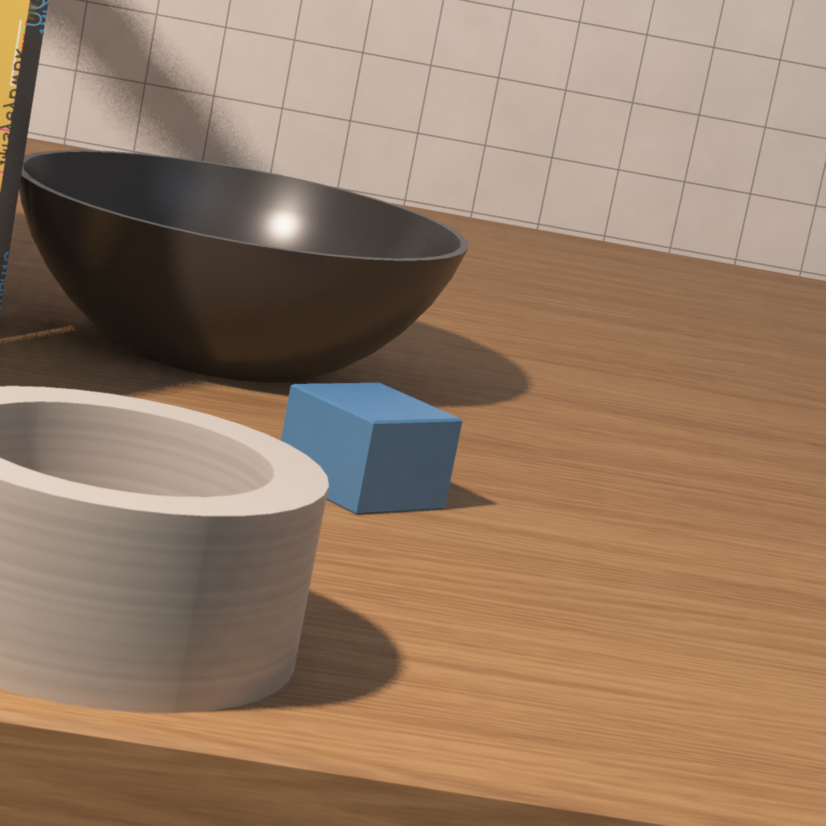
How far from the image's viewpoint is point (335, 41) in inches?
54.10

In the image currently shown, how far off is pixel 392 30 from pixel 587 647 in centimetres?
72.8

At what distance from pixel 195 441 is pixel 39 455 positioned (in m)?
0.04

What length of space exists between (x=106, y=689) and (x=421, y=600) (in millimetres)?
146

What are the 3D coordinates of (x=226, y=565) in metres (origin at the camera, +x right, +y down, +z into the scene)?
(-0.043, 0.035, 0.590)

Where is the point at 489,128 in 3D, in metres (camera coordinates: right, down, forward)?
(0.041, -0.154, 1.390)

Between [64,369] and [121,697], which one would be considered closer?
[121,697]

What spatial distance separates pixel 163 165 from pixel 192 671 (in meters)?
0.46

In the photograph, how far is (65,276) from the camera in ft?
2.99

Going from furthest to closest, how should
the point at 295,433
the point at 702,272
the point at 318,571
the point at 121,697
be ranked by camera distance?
the point at 702,272, the point at 295,433, the point at 318,571, the point at 121,697

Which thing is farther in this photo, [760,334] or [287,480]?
[760,334]

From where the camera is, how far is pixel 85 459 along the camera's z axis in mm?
663

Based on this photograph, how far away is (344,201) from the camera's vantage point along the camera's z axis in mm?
1020

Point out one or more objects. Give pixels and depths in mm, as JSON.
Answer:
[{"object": "block", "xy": [374, 445], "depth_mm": 780}]

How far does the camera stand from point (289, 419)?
0.81 m

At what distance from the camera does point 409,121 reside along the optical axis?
1387 mm

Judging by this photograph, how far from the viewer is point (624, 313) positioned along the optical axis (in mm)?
1206

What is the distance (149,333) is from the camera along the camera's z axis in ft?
2.96
